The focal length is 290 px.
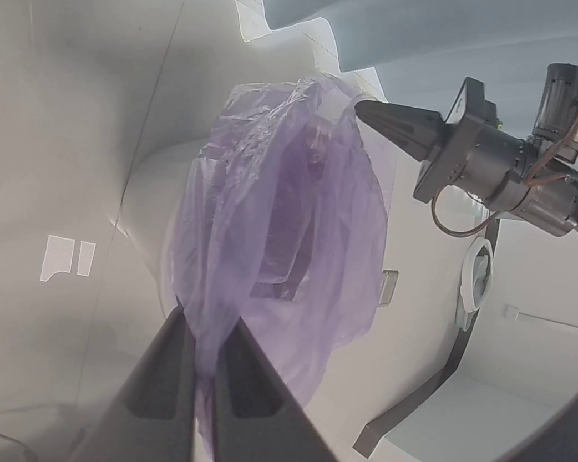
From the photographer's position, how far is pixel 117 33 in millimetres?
277

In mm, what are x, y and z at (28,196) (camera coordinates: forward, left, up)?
(260, 317, 26)

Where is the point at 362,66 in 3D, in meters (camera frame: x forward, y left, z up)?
(0.538, -0.168, 0.319)

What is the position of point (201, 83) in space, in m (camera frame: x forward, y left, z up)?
(0.383, 0.125, 0.222)

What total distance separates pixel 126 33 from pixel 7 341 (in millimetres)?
480

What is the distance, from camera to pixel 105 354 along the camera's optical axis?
1.241 feet

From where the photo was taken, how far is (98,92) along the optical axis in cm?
28.6

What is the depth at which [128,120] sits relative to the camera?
0.324m

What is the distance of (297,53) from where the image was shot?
50.5 cm

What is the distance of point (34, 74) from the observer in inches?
8.74

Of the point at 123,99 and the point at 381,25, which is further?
the point at 381,25

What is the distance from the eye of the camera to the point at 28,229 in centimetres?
27.1

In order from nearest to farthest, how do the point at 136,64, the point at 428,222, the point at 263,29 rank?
the point at 136,64 < the point at 263,29 < the point at 428,222

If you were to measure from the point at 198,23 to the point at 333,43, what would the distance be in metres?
0.341

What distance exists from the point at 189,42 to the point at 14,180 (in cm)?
32.3

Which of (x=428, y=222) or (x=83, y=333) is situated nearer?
(x=83, y=333)

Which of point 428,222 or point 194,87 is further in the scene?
point 428,222

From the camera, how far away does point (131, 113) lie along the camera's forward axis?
324mm

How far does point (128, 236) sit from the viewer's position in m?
0.368

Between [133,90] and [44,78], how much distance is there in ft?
0.410

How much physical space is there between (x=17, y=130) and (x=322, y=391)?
93.9 cm

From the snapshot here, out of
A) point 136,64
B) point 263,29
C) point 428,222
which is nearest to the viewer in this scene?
point 136,64

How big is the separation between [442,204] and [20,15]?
1360mm
